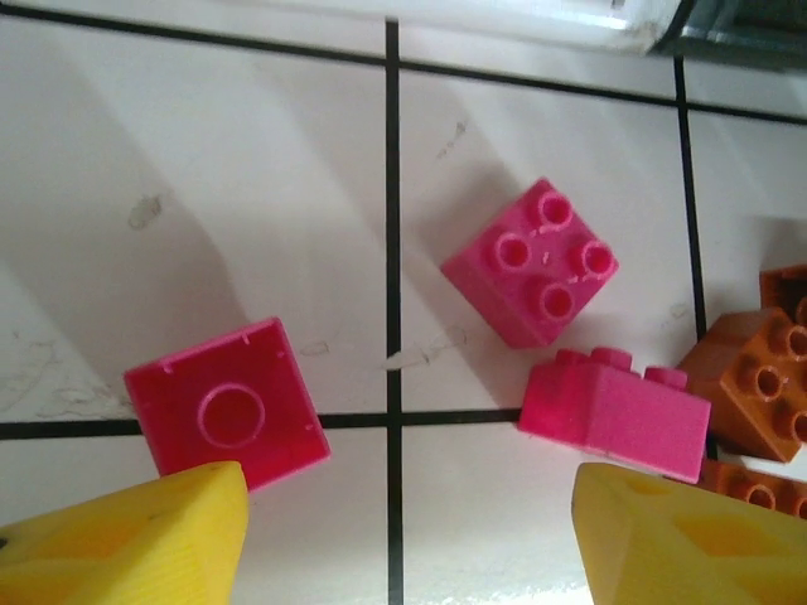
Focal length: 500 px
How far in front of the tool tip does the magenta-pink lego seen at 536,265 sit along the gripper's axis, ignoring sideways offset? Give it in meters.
0.046m

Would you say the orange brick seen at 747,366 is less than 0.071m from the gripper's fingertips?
no

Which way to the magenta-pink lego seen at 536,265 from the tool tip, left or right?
right

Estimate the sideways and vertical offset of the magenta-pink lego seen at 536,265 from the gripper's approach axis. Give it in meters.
right by 0.032m, up by 0.027m

